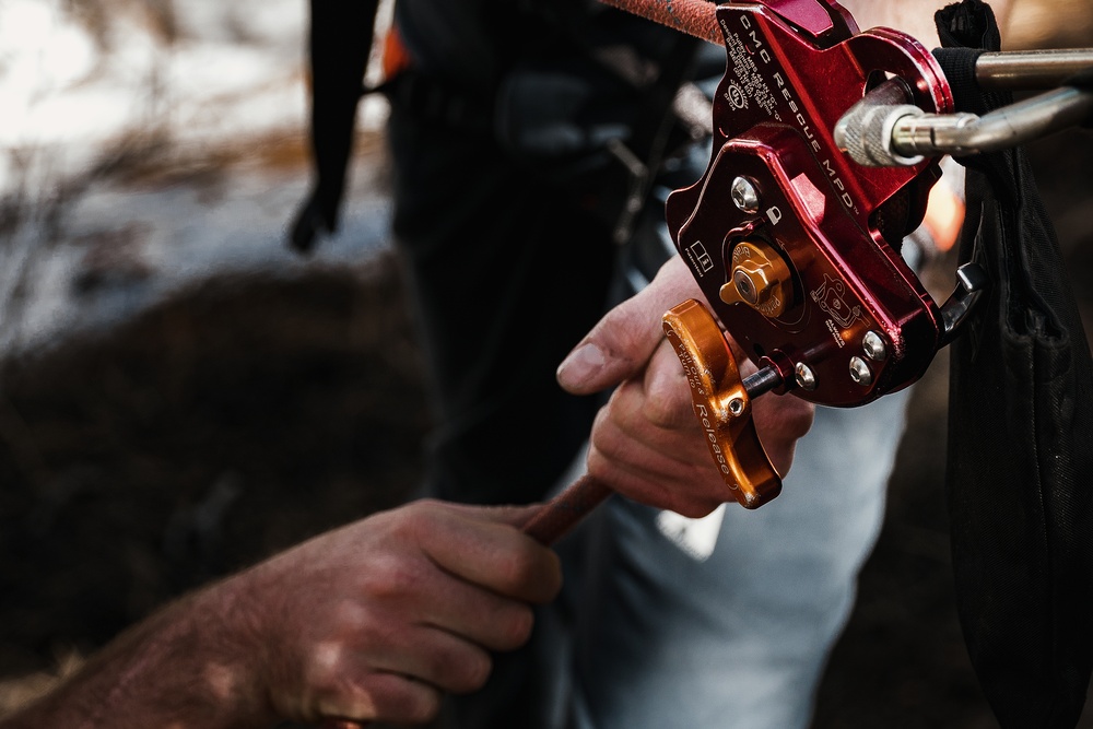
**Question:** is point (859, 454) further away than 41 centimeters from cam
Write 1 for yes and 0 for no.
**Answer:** 1

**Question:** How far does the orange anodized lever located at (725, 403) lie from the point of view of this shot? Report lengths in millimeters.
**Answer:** 616 millimeters

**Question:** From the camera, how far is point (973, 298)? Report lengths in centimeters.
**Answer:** 58.9 centimeters

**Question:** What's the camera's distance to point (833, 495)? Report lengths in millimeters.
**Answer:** 882 millimeters

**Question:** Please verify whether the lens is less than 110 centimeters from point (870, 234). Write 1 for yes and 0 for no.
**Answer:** 1

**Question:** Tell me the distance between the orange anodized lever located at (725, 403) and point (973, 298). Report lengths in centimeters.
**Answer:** 9.7 centimeters

